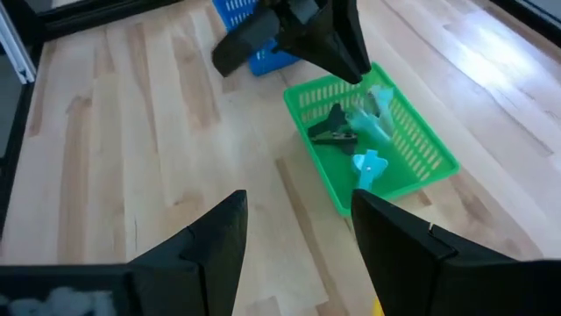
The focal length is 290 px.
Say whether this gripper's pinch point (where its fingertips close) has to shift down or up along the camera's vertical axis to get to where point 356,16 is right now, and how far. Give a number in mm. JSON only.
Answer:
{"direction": "up", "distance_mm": 124}

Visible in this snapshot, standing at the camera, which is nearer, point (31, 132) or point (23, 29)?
point (31, 132)

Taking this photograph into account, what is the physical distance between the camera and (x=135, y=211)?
1.038 feet

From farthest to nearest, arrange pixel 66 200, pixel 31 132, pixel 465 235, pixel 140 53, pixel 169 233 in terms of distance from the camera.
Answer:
1. pixel 140 53
2. pixel 31 132
3. pixel 66 200
4. pixel 169 233
5. pixel 465 235

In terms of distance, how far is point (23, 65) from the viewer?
462 mm

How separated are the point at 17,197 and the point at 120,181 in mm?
131

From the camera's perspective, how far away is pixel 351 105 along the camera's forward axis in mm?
353

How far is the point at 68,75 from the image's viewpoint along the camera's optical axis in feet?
1.51

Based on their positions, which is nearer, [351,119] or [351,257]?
[351,257]

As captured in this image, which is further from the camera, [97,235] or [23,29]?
[23,29]

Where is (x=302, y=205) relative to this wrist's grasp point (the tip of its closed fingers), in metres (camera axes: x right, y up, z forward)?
(0.014, -0.033, 0.191)

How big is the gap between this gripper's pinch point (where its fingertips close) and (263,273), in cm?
18.5

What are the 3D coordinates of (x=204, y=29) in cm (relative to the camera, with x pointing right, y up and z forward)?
(-12.7, 21.7, 48.5)

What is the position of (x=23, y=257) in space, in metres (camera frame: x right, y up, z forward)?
(-0.273, -0.107, 0.302)

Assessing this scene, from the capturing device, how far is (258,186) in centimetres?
31.7

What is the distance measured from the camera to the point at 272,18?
20.0 cm

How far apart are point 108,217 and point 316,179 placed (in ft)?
0.77

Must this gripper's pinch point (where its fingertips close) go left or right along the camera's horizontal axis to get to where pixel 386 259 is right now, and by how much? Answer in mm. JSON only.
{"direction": "right", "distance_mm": 20}

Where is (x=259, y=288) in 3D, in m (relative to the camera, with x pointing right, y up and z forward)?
(-0.019, -0.121, 0.262)

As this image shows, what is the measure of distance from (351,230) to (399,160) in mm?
95

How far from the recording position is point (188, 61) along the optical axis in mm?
444

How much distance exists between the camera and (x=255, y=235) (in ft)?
0.95

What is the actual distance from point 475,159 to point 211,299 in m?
0.33

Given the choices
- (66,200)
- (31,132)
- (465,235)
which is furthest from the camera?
(31,132)

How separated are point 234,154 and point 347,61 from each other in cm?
17.2

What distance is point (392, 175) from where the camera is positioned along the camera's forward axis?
304 mm

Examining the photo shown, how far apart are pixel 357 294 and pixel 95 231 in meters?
0.28
